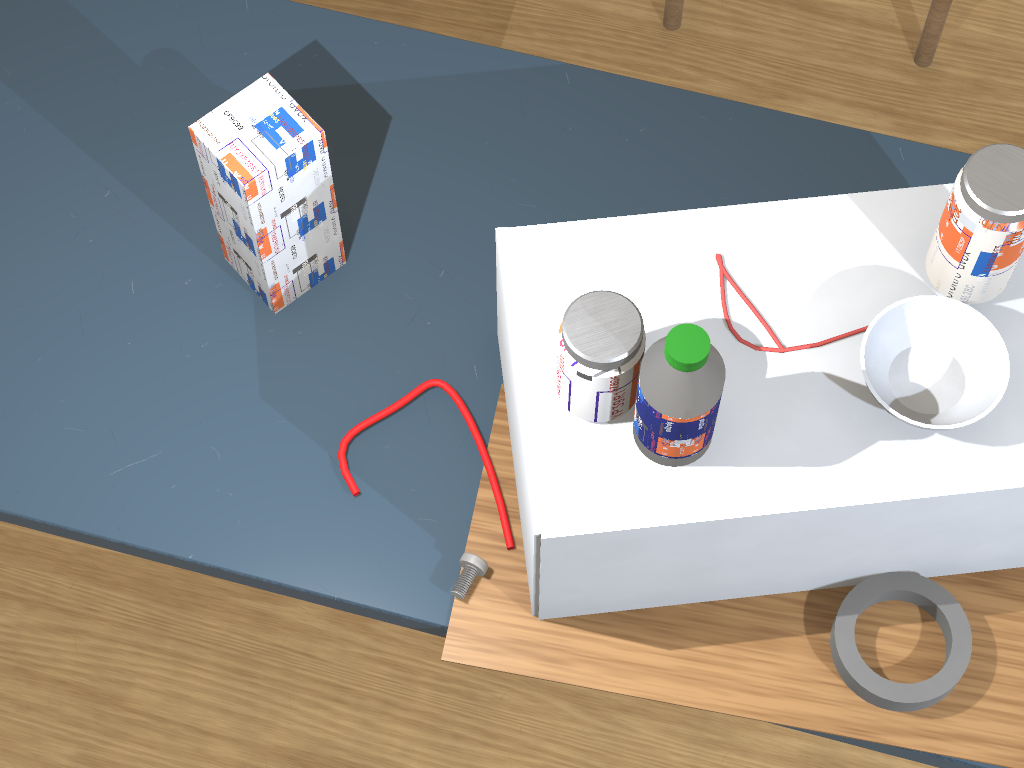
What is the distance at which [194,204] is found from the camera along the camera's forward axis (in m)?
1.70

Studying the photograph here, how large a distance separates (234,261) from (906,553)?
61.3cm

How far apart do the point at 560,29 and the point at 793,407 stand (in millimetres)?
1611

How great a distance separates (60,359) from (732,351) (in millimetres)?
583

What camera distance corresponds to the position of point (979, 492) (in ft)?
4.56

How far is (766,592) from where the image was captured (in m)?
1.54

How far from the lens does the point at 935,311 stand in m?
1.42

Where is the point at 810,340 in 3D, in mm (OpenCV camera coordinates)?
(222, -32, 1440)

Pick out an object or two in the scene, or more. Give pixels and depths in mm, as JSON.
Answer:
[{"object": "bolt", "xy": [468, 573], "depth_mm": 1536}, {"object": "box", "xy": [270, 191], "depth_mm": 1499}]

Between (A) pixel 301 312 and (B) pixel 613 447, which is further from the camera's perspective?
(A) pixel 301 312

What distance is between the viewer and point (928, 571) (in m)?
1.54

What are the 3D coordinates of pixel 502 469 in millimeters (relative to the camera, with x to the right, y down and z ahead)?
(-8, 70, 1591)

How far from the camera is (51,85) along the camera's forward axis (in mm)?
1758

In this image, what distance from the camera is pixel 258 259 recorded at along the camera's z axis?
157.8cm

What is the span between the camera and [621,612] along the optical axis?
1.54 metres

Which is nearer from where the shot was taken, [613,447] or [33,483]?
[613,447]

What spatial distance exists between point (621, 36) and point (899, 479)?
1.64m

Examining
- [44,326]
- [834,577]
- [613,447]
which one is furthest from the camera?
[44,326]
